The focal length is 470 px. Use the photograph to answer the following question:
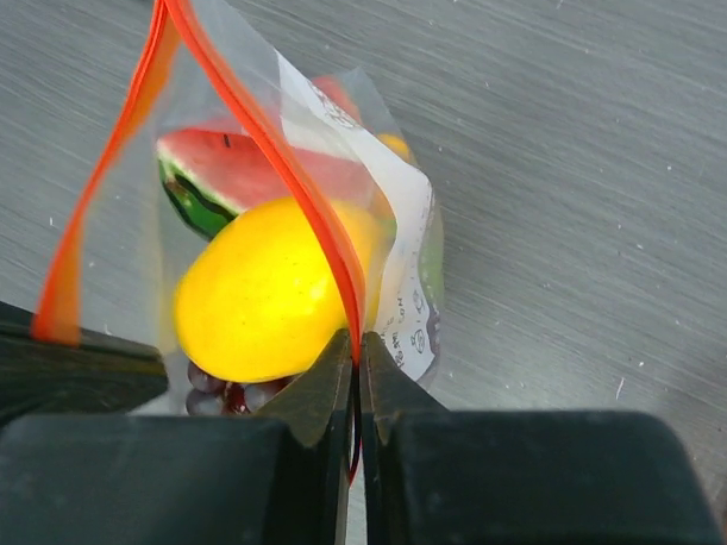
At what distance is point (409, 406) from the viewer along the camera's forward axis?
8.5cm

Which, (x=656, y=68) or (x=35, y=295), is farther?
(x=35, y=295)

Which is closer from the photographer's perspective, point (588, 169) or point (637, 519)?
point (637, 519)

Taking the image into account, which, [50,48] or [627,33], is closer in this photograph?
[627,33]

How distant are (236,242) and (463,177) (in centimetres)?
25.8

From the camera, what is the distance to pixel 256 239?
0.16 m

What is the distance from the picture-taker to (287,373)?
0.17m

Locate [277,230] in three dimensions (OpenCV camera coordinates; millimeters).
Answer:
(-29, -14, 161)

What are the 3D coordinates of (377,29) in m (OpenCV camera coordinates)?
(0.012, -0.202, 0.391)

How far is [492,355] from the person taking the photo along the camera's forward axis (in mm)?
374

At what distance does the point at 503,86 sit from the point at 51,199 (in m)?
0.41

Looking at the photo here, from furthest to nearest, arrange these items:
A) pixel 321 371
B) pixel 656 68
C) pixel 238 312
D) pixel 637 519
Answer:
pixel 656 68, pixel 238 312, pixel 321 371, pixel 637 519

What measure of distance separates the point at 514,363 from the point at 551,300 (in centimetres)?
5.8

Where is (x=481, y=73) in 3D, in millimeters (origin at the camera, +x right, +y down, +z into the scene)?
(95, -161, 380)

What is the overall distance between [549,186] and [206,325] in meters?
0.30

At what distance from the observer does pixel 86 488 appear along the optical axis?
0.03 meters

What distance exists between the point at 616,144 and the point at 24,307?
0.53 m

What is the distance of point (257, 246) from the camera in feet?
0.53

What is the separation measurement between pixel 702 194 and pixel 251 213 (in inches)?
14.03

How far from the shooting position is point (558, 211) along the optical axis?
0.37m

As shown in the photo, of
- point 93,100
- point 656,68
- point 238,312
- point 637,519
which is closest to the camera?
point 637,519

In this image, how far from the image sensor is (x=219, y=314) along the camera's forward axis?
6.32 inches

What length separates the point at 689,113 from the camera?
0.36 meters
